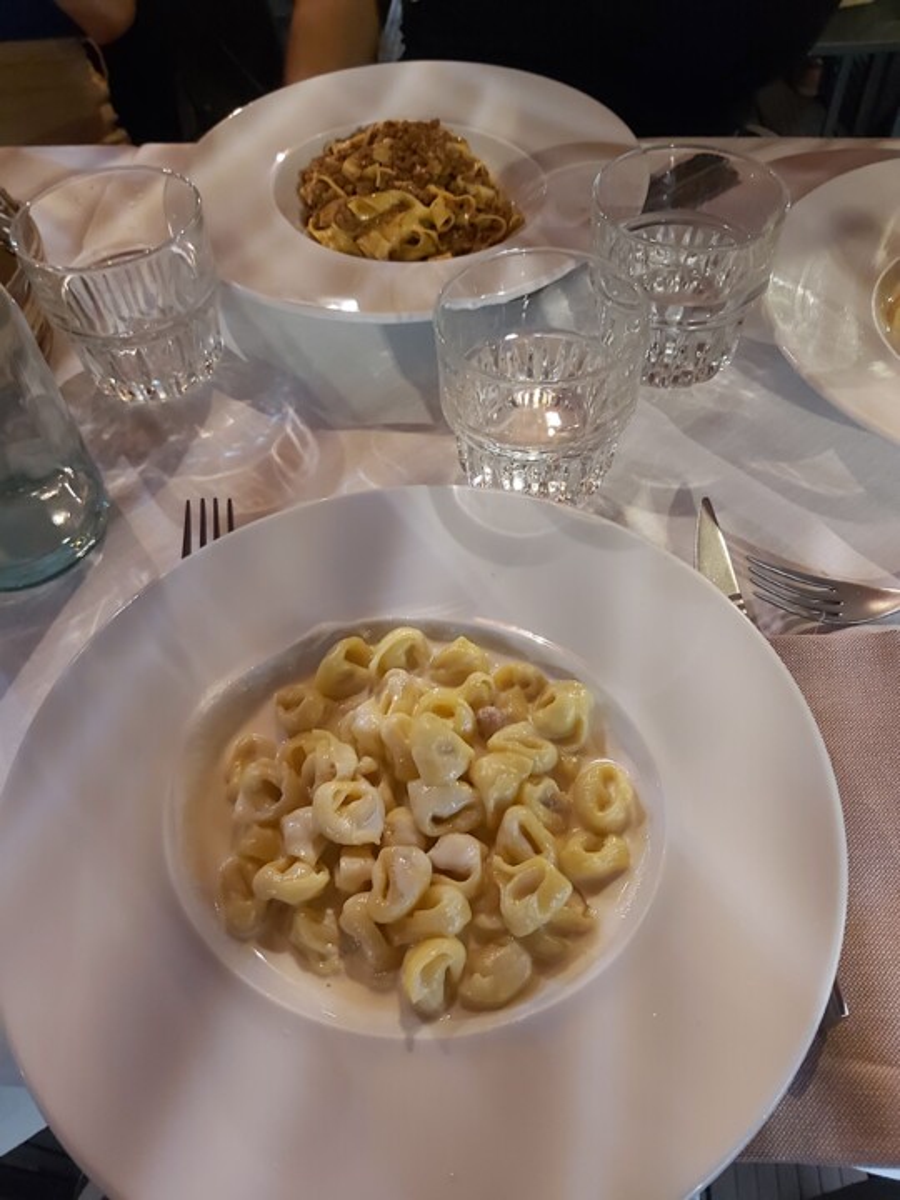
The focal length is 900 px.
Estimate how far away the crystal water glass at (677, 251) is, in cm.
45.2
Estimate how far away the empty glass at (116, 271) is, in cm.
46.4
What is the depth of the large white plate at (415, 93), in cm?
53.2
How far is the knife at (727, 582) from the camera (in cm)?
34.5
